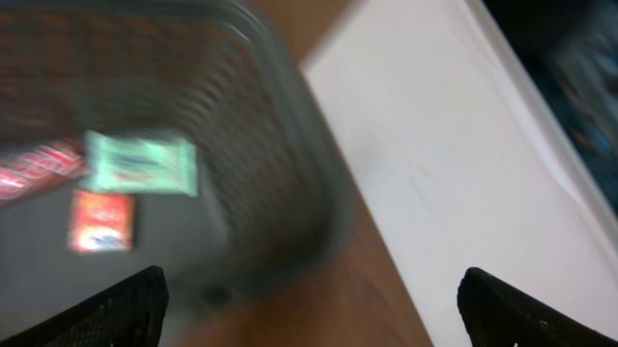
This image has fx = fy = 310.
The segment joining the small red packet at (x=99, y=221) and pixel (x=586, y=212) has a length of 652 mm.
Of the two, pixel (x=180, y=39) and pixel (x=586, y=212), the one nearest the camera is pixel (x=180, y=39).
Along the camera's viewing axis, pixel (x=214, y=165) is 496 mm out.
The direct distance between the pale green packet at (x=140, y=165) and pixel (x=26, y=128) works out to 133 mm.
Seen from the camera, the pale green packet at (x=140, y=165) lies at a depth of 459 mm.
